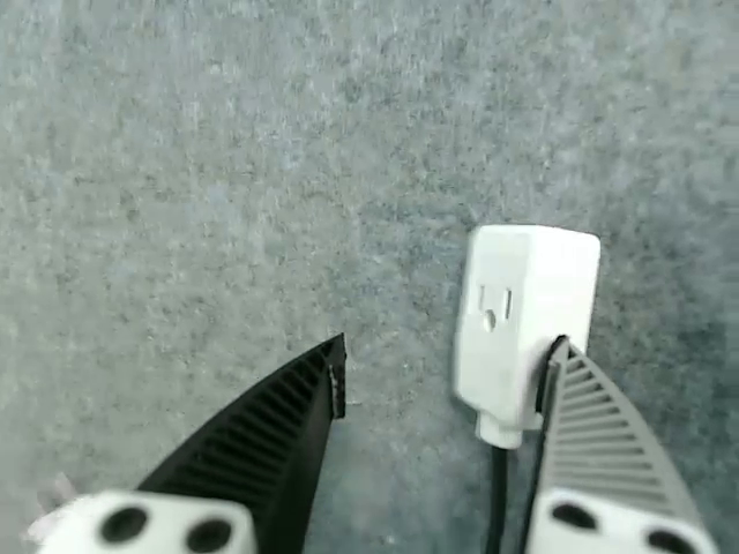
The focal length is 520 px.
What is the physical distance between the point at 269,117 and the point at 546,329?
11.7cm

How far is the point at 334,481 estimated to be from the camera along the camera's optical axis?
0.560 ft

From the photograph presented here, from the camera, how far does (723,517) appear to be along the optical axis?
0.13 metres

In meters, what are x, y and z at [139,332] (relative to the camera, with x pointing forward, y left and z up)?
(0.206, 0.090, -0.022)

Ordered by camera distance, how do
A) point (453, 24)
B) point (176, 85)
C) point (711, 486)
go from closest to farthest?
point (711, 486)
point (453, 24)
point (176, 85)

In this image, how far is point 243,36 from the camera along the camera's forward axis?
0.618 ft

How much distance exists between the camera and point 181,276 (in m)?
0.20

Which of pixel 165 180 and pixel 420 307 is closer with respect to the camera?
pixel 420 307

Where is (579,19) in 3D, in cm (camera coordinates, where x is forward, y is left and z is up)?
(14.5, -5.8, 7.1)

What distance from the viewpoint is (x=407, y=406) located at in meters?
0.16

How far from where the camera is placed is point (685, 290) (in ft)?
0.44

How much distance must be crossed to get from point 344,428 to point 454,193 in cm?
8.3

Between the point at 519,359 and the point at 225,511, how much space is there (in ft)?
0.27

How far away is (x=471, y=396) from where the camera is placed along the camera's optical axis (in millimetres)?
146

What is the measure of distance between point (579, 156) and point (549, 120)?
0.044 ft

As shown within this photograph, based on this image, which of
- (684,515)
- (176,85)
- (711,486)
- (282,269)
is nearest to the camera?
(684,515)

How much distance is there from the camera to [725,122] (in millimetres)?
132

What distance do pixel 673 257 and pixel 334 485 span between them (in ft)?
0.40

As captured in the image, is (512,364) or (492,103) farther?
(492,103)

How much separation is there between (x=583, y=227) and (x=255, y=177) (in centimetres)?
10.9

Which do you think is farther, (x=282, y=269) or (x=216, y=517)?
(x=282, y=269)

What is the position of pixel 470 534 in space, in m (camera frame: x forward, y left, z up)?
(0.153, -0.030, -0.075)

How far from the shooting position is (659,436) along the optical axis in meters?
0.14
